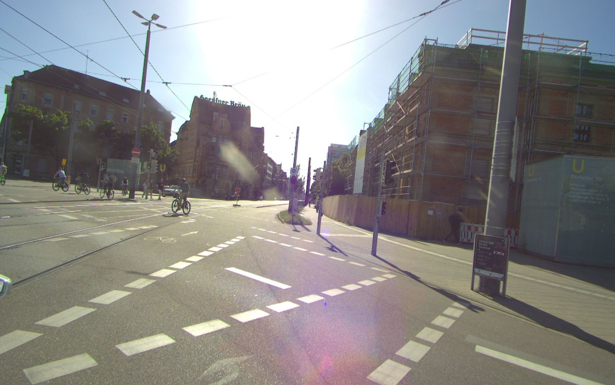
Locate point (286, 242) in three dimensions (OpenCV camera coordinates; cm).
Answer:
(-81, 144, 1146)

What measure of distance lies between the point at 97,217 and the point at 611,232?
1959 cm

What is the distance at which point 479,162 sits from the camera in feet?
70.8

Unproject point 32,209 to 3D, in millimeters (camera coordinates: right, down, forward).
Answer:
(-9922, 308, 11354)

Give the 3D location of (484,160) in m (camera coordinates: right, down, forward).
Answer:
(11.96, -2.63, 21.55)

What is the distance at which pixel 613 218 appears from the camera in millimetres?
12341

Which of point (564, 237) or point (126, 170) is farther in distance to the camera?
point (126, 170)

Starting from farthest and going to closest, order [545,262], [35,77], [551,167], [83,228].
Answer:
[35,77], [551,167], [545,262], [83,228]

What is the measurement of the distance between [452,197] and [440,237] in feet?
16.5

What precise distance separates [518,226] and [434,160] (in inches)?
251

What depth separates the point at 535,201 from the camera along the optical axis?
14.3 meters

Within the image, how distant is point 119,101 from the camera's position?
61178 mm

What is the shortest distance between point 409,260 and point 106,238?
28.3ft

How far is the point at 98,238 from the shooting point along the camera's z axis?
746cm

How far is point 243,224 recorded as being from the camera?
15.6 metres

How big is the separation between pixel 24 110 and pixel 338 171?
51.0 meters

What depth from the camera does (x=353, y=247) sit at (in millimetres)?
12073

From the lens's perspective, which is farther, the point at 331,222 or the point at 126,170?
the point at 126,170

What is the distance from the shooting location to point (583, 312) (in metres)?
6.21

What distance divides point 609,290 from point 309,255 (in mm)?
7953

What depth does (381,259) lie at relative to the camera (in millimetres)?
10082

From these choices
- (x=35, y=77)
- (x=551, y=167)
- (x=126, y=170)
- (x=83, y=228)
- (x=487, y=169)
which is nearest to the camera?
(x=83, y=228)
